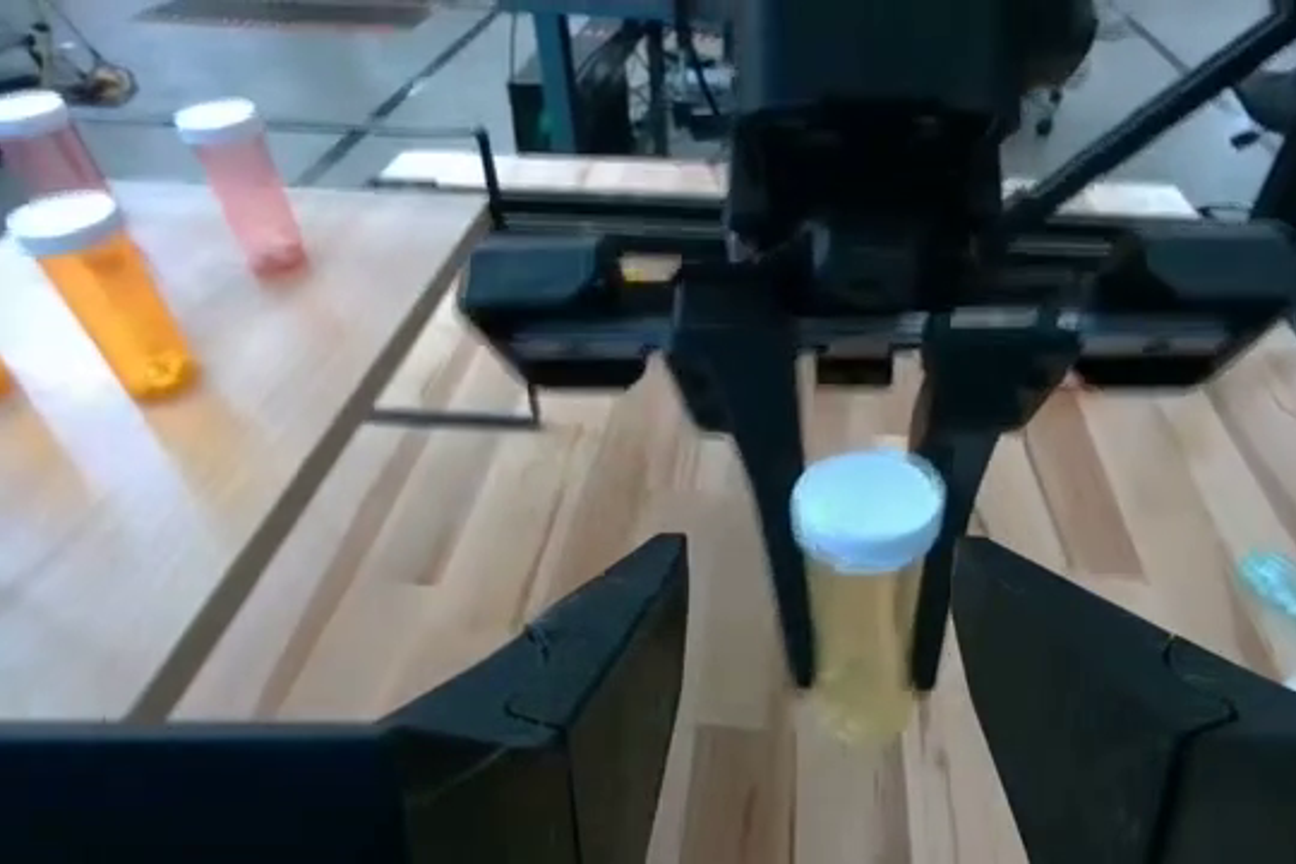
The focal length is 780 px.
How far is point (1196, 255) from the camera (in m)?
0.166
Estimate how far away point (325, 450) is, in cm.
24.7
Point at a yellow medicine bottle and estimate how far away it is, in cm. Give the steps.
Position in the image: (68, 231)
Edge pixels: (76, 316), (147, 262)
Span in pixels = √((147 − 76)² + (316 − 262)²) = 89 px
Physical span ≈ 2.7 cm
Distance from the camera = focal length × physical span ÷ span in pixels = 780 × 2.7 ÷ 89 = 23.7 cm
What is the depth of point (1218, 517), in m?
0.425
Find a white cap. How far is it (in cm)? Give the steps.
Position in the image: (867, 495)
Edge pixels: (793, 511), (942, 511)
Span in pixels = 942 − 793 = 149 px
Physical span ≈ 2.6 cm
Distance from the camera = focal length × physical span ÷ span in pixels = 780 × 2.6 ÷ 149 = 13.6 cm
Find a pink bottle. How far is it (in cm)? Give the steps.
Position in the image: (222, 130)
Edge pixels: (219, 198), (275, 170)
Span in pixels = √((275 − 219)² + (198 − 170)²) = 63 px
Physical span ≈ 2.4 cm
Distance from the camera = focal length × physical span ÷ span in pixels = 780 × 2.4 ÷ 63 = 29.7 cm
